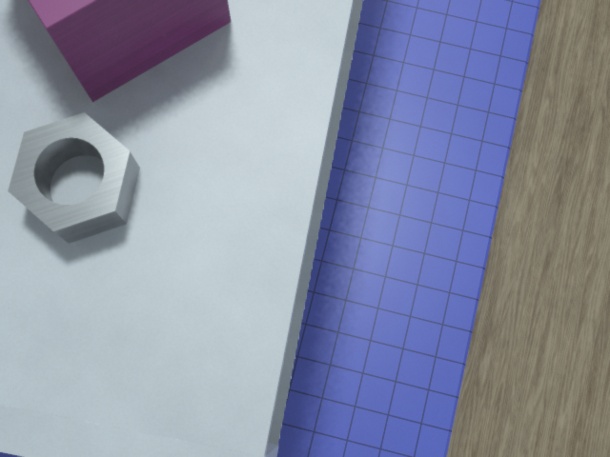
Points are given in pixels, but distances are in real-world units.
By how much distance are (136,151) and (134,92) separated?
24mm

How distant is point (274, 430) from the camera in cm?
49.1

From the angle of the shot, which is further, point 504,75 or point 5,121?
point 504,75

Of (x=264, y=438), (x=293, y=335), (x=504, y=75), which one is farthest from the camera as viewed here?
(x=504, y=75)

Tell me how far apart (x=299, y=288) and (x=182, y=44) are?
0.21 metres

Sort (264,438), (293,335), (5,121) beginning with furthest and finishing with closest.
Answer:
(293,335), (5,121), (264,438)

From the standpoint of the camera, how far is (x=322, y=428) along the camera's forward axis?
0.51m

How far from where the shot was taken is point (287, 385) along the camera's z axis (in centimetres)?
49.6

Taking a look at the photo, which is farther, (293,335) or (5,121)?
(293,335)

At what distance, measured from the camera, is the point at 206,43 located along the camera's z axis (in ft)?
1.09

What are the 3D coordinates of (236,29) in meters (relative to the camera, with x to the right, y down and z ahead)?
(-0.027, -0.078, 0.335)

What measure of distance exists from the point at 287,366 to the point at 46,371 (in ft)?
0.70

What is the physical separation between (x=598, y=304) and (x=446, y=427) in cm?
84.3

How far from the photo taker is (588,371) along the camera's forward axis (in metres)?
1.25

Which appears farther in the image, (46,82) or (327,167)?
(327,167)

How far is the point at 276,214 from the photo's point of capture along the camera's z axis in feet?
1.04

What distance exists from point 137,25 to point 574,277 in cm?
109.7

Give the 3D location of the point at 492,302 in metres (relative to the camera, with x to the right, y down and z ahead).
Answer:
(0.279, 0.110, 1.272)

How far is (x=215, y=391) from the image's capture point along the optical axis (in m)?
0.30

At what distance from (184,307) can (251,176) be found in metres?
0.06

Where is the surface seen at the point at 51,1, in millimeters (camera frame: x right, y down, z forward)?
(-80, -72, 269)

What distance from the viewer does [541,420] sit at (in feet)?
4.05

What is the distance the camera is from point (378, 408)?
50.9 cm
